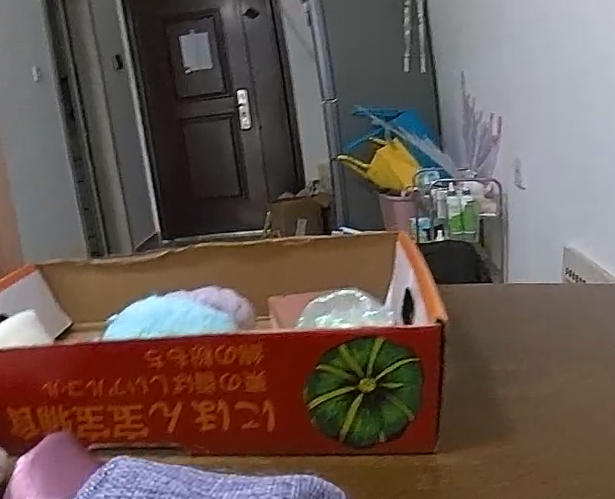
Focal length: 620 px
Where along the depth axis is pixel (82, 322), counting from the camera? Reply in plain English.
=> Pixel (82, 322) sits about 0.54 metres away.
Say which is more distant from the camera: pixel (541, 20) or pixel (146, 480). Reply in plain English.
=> That would be pixel (541, 20).
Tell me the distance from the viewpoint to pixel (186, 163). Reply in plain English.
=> Close to 4.81 metres.
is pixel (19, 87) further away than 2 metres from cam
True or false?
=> True
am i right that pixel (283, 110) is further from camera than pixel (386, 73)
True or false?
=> True
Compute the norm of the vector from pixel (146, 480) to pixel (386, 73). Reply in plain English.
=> Best guess: 3.00 metres.
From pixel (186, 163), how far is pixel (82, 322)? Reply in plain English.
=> About 4.40 metres.
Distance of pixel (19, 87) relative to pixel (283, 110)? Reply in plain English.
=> Estimated: 2.26 metres.
